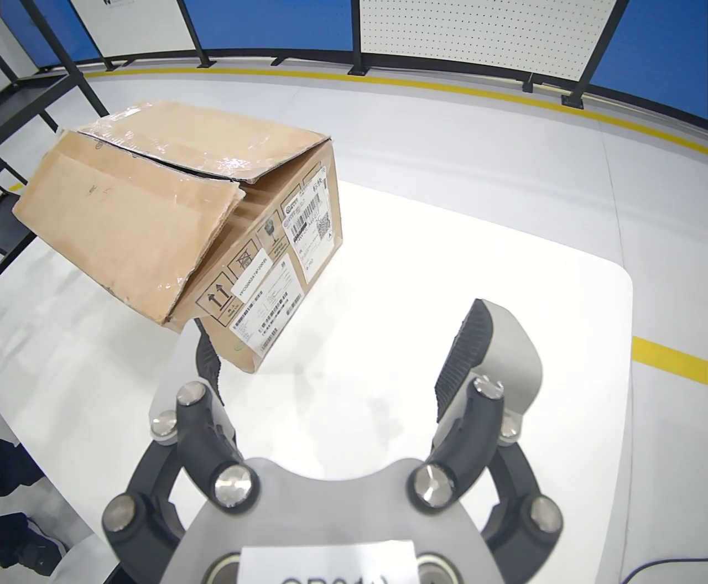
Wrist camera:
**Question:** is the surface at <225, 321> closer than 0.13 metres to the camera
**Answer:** no

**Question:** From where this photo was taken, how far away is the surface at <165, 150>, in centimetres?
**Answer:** 26.2 centimetres

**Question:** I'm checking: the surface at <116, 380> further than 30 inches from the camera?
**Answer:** no

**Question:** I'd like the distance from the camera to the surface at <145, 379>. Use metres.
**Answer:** 0.323 metres

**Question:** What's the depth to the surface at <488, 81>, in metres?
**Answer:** 1.754 metres

